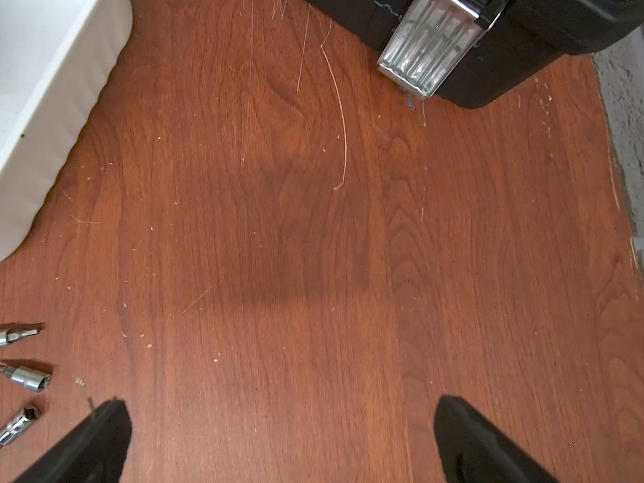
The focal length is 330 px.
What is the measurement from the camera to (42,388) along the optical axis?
0.19 m

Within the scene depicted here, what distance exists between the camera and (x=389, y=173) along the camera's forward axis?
0.26m

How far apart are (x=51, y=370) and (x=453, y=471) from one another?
229 millimetres

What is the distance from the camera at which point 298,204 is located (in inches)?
9.58

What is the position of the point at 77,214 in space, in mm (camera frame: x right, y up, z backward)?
(-168, 17, -206)

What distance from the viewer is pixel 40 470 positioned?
62 mm

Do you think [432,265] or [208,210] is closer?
[208,210]

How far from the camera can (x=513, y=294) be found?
0.28m

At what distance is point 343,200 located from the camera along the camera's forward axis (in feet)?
0.83

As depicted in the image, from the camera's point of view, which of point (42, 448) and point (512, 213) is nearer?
point (42, 448)

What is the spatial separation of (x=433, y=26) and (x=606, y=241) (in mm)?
233

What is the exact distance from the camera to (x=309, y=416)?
0.735 ft

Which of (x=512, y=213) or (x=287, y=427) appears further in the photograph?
(x=512, y=213)

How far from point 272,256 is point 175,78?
5.75 inches

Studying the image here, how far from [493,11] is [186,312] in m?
0.25

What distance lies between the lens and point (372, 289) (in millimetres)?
248

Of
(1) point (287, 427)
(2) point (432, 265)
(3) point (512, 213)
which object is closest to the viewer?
(1) point (287, 427)

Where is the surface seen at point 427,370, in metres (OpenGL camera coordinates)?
(0.074, -0.087, -0.249)

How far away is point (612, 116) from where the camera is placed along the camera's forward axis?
14.47 inches

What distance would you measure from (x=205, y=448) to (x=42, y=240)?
167 millimetres

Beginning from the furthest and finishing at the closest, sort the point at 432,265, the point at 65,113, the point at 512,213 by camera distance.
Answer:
1. the point at 512,213
2. the point at 432,265
3. the point at 65,113

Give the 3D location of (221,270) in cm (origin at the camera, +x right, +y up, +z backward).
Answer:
(-7.2, -1.9, -22.4)

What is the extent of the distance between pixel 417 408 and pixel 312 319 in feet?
0.31
